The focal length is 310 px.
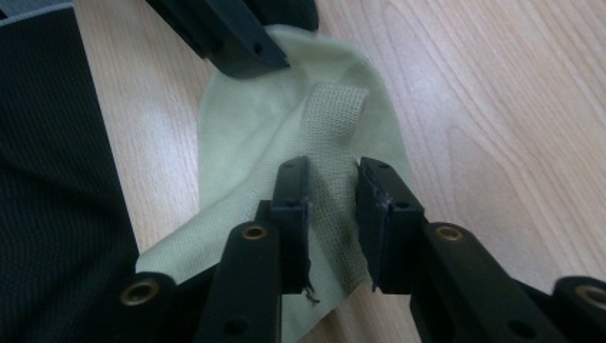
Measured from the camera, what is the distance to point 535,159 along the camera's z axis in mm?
114

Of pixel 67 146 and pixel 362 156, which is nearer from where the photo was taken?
pixel 362 156

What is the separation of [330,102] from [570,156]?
9.6 centimetres

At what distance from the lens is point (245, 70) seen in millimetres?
89

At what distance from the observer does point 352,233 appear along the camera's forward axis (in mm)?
90

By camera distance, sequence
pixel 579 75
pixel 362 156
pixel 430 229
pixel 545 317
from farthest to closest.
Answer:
pixel 579 75
pixel 362 156
pixel 430 229
pixel 545 317

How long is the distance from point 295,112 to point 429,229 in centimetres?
4.9

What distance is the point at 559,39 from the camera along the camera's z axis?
12.2 cm

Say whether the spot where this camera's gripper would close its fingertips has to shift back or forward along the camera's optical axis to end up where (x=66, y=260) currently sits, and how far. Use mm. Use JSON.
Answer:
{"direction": "forward", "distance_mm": 48}

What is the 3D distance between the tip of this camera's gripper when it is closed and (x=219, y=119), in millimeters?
47

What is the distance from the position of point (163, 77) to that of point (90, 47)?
0.036 metres

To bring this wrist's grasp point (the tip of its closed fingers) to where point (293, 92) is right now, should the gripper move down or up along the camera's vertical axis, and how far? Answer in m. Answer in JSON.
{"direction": "up", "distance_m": 0.032}

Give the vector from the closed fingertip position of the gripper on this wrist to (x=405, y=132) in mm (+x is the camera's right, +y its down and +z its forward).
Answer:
(30, -21, 4)

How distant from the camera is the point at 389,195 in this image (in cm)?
7.3

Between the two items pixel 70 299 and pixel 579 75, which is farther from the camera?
pixel 70 299

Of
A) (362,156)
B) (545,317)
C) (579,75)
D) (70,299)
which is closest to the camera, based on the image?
(545,317)

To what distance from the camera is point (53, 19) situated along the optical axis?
0.637 feet

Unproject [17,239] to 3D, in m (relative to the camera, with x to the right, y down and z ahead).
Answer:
(-0.145, 0.035, 0.157)

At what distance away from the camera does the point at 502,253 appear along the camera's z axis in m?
0.108

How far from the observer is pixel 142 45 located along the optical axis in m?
0.130

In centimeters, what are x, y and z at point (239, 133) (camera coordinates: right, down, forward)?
(-2.1, -1.3, 10.4)

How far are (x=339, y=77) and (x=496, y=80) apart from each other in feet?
0.214

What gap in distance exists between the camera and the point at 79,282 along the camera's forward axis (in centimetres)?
15.9

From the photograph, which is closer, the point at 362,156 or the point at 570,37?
the point at 362,156

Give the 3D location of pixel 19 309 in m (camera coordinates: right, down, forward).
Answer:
(-0.137, 0.067, 0.150)

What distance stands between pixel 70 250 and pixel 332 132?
15.8 cm

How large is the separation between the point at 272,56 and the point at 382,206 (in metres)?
0.050
